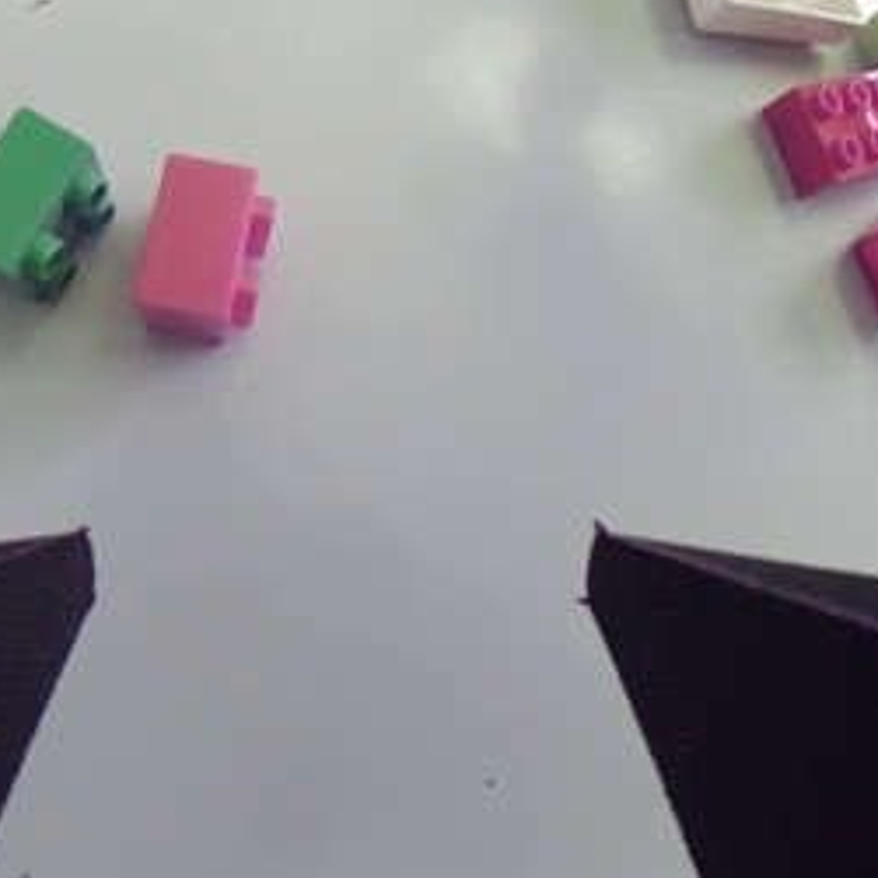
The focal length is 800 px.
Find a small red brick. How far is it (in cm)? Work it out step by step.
Pixel: (201, 246)
Opposite edges: (145, 239), (255, 259)
Size in the image = √((255 − 145)² + (259 − 239)²) = 112 px
True size ≈ 2.2 cm
Distance = focal length × true size / size in the image = 800 × 2.2 / 112 = 15.7 cm
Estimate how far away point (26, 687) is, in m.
0.087
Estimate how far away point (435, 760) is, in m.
0.173
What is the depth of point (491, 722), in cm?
17.7
